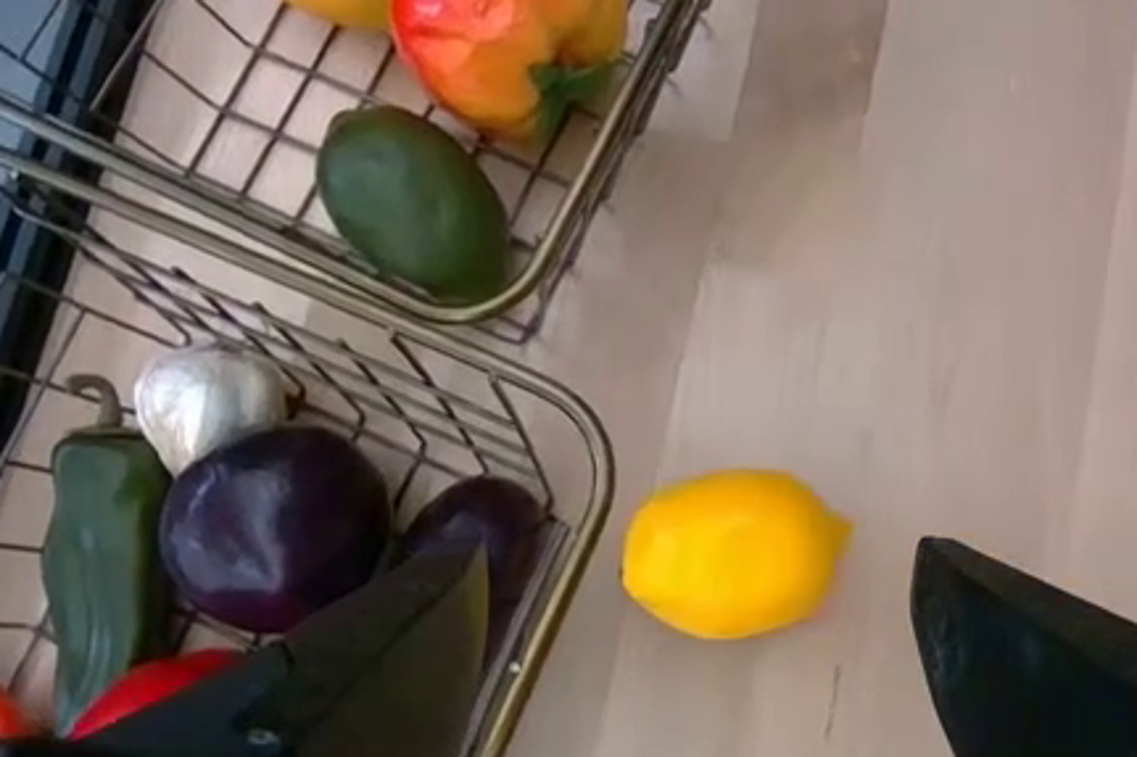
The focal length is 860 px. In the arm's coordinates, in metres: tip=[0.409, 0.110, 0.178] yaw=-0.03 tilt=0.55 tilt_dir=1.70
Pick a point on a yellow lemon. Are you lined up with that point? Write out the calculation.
Yellow lemon: pixel (734, 549)
Spot straight below the gripper: (717, 587)
Gap right in the image ≈ 0.006 m
Gap up in the image ≈ 0.011 m
Image right, in the arm's axes = (cos(yaw), sin(yaw)) = (cos(-0.03), sin(-0.03)) = (1.000, -0.030)
Image up, in the arm's axes = (-sin(yaw), cos(yaw)) = (0.030, 1.000)
Move = gap right * image right + gap up * image up = 0.006 * (1.000, -0.030) + 0.011 * (0.030, 1.000) = (0.006, 0.011) m
Goal = tip + move = (0.409, 0.110) + (0.006, 0.011) = (0.415, 0.121) m
Distance to move = sqrt(0.006^2 + 0.011^2) = 0.013 m
Lined up (within 0.02 m)? 0.013 < 0.02, so yes
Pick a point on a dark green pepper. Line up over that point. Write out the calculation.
Dark green pepper: pixel (104, 549)
Spot straight below the gripper: (717, 587)
Gap right in the image ≈ -0.195 m
Gap up in the image ≈ 0.013 m
Image right, in the arm's axes = (cos(yaw), sin(yaw)) = (cos(-0.03), sin(-0.03)) = (1.000, -0.030)
Image up, in the arm's axes = (-sin(yaw), cos(yaw)) = (0.030, 1.000)
Move = gap right * image right + gap up * image up = -0.195 * (1.000, -0.030) + 0.013 * (0.030, 1.000) = (-0.195, 0.019) m
Goal = tip + move = (0.409, 0.110) + (-0.195, 0.019) = (0.214, 0.129) m
Distance to move = sqrt((-0.195)^2 + 0.019^2) = 0.196 m
Already lined up (within 0.02 m)? 0.196 >= 0.02, so no
